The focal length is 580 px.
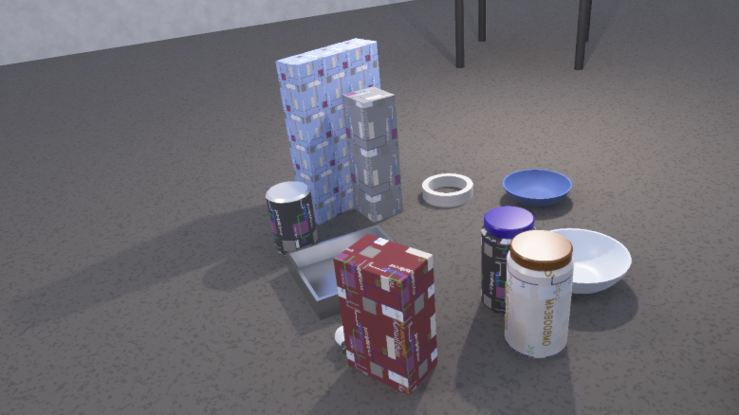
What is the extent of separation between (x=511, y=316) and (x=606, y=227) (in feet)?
1.191

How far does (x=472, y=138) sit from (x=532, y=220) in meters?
0.657

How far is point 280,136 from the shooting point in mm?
1503

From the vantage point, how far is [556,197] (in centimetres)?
102.1

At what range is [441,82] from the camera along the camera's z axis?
1806 mm

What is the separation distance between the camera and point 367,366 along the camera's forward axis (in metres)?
0.715

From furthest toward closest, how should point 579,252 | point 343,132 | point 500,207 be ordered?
point 343,132 → point 579,252 → point 500,207

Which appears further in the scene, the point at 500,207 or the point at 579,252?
the point at 579,252

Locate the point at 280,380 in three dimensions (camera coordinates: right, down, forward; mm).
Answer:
(-112, 217, 731)

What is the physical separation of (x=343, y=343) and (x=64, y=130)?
1335mm

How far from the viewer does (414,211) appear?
1088mm

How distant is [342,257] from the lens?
0.665m

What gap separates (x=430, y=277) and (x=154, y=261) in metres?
0.563

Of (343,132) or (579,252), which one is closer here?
(579,252)

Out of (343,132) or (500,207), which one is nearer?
(500,207)

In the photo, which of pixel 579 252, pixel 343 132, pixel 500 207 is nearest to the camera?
pixel 500 207

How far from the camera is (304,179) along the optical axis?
1053 mm

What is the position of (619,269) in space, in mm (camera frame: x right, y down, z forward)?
(362, 90, 829)

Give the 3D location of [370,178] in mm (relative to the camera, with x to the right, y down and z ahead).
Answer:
(2, -51, 1021)

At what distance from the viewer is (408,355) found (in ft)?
2.174

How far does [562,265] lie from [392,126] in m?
0.443

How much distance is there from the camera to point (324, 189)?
41.66 inches

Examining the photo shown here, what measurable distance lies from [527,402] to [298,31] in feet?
7.750
